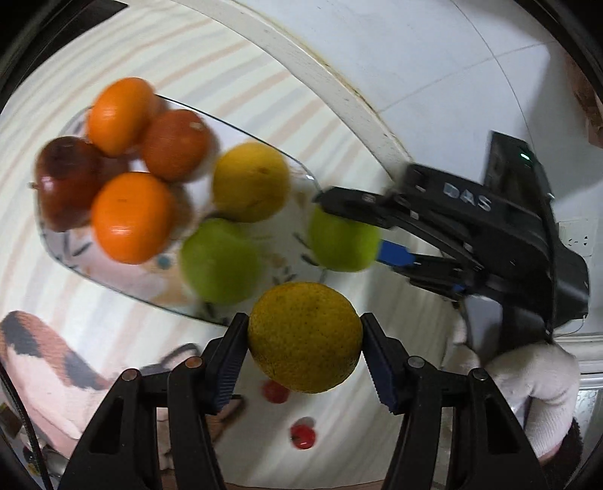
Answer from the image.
point (x=146, y=342) depth (from camera) (centimeters)	14.9
viewer distance to point (x=296, y=394) (centimeters)	21.8
greater camera distance (point (x=451, y=134), point (x=137, y=251))	point (x=451, y=134)
depth of point (x=409, y=404) (centimeters)	5.7
depth reading for point (x=330, y=135) (centimeters)	27.1
Euclidean point (x=409, y=404)–point (x=451, y=134) (centimeters)	31.0
